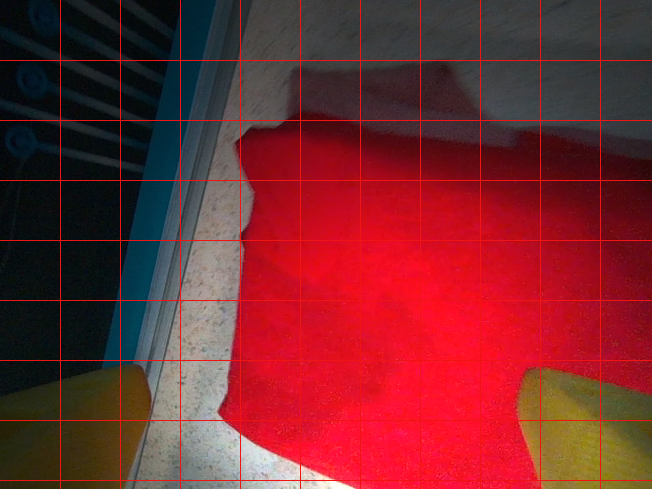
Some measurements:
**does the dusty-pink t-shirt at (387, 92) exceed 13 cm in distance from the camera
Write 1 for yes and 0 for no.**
1

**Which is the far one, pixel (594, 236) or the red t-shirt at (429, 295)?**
The red t-shirt at (429, 295).

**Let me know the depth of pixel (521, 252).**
Roughly 15.0 cm.

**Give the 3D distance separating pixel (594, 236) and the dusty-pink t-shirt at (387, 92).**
Roughly 13.5 cm.

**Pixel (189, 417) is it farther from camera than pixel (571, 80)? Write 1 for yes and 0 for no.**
1

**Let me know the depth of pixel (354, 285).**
Roughly 18.6 cm.

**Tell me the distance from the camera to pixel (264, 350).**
Roughly 20.9 cm.

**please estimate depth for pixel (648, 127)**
Roughly 20.4 cm.

